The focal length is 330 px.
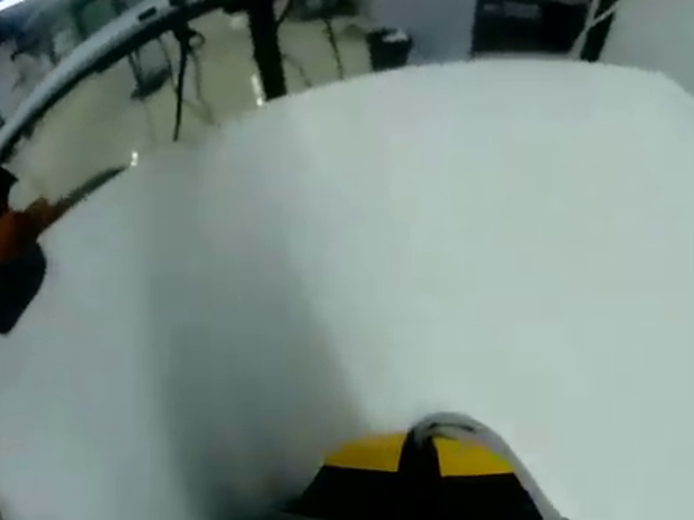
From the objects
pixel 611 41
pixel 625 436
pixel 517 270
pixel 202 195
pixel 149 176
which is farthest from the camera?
pixel 611 41

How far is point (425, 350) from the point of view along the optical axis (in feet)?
0.441

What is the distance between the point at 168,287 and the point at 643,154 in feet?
1.285

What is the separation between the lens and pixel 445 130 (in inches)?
8.78

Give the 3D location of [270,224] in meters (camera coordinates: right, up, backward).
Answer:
(-0.044, 0.020, -0.186)

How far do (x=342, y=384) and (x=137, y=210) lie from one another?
0.203m

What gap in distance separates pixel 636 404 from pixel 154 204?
0.323 metres

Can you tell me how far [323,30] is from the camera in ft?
8.144

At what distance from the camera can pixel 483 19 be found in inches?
51.96

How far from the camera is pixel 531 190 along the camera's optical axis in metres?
0.182

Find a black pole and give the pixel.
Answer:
(265, 3)

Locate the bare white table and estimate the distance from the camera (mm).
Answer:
[484, 257], 157 mm

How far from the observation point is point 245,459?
0.115 meters

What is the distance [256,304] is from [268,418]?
0.182ft

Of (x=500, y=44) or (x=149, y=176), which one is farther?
(x=500, y=44)

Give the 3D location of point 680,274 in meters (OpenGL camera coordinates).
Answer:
(0.214, -0.004, -0.133)

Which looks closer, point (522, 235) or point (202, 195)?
point (522, 235)

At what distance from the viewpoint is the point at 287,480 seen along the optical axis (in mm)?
108

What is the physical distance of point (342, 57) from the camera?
198.2 cm
